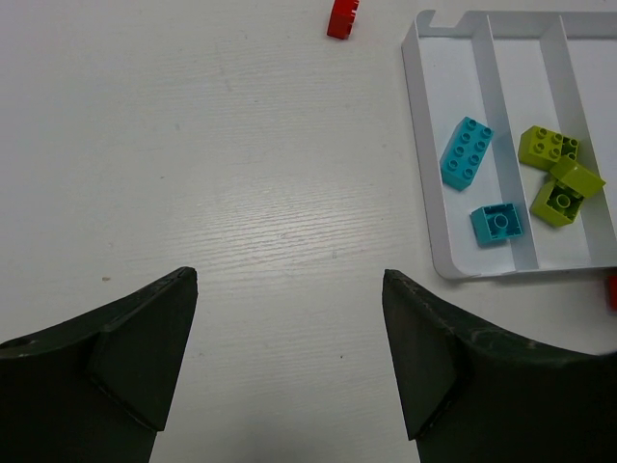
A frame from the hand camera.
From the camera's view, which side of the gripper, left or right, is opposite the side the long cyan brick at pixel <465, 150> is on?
left
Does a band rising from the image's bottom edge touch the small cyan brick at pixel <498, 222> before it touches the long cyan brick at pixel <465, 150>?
yes
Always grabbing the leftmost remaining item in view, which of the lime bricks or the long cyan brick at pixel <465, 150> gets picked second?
the lime bricks
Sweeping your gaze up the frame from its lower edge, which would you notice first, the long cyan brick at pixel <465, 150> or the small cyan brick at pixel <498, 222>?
the small cyan brick
